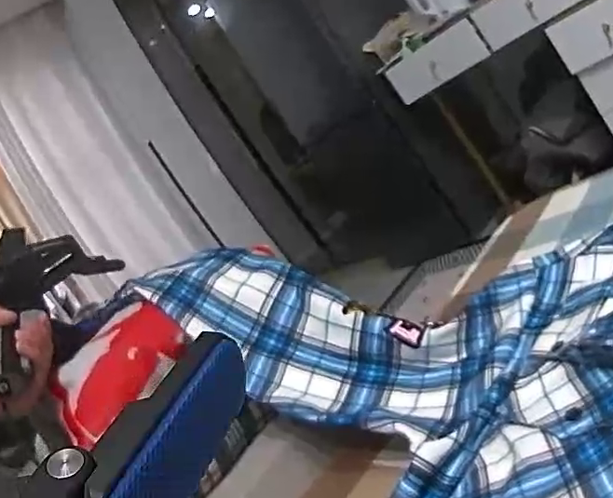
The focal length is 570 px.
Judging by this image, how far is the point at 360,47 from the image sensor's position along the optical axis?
6.718 feet

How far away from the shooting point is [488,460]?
1.226 ft

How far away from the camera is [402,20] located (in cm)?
187.0

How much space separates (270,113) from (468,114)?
921 millimetres

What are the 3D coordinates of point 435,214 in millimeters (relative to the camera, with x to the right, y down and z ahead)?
(497, -132, 2196)

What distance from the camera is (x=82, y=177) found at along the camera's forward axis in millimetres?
3394

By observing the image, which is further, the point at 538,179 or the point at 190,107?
the point at 190,107

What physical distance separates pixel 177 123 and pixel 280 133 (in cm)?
80.8

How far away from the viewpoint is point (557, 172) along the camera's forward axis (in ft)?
5.86

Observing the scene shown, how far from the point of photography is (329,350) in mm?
493

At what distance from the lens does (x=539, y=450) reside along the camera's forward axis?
0.35 m

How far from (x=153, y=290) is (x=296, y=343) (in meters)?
0.13

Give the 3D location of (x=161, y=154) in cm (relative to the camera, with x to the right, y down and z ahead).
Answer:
(-89.1, -53.2, 339.2)

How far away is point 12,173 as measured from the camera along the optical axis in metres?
3.23

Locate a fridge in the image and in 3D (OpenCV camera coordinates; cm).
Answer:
(283,46), at (-11.5, -78.2, 219.0)

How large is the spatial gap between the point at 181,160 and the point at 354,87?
1.52m

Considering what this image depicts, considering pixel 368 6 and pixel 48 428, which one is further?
pixel 368 6

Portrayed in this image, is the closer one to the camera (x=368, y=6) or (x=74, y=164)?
(x=368, y=6)
